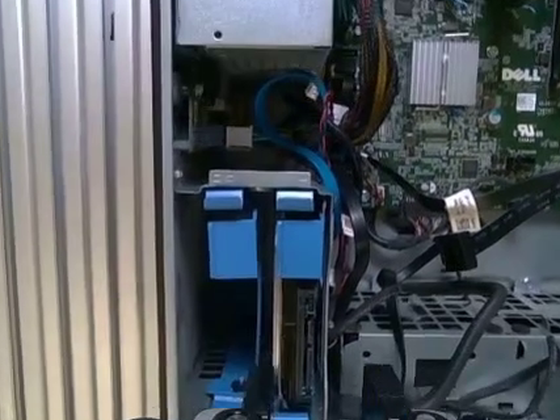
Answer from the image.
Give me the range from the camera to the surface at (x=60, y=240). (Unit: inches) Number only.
15.3
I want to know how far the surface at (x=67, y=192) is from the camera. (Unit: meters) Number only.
0.380
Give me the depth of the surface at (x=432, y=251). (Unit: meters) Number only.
0.353
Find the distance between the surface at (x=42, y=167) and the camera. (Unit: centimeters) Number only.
37.7
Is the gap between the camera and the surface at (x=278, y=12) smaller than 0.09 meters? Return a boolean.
False
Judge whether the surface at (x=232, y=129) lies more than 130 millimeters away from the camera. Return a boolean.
True
